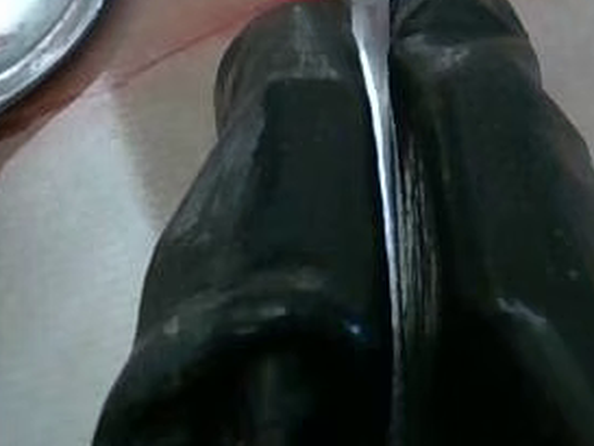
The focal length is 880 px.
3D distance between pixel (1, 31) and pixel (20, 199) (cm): 2.1
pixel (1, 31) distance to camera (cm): 10.7
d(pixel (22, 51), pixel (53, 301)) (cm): 3.1
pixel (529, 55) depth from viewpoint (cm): 9.4
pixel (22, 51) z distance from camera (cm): 10.8
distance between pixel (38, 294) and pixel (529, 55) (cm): 6.1
